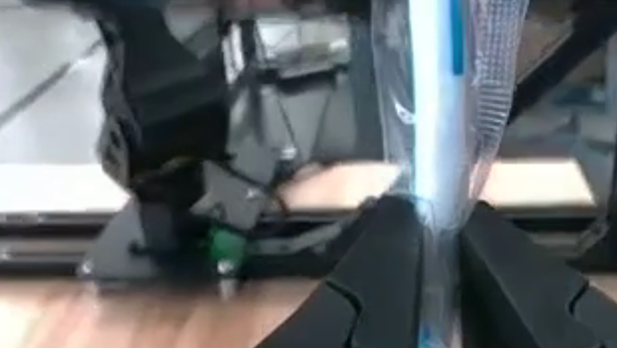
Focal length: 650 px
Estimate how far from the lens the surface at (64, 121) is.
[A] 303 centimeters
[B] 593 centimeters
A
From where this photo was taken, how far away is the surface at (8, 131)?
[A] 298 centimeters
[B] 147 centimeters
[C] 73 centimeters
A
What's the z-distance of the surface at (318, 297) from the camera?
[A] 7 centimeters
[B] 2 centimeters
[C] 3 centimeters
A
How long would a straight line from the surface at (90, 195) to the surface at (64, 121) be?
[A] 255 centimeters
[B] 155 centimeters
A
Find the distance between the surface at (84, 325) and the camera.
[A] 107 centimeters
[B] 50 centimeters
B
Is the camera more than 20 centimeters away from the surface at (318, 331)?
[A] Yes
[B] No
B
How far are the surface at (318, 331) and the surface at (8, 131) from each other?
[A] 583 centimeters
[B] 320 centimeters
B
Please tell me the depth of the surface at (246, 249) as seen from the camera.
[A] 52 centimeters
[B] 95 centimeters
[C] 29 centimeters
A
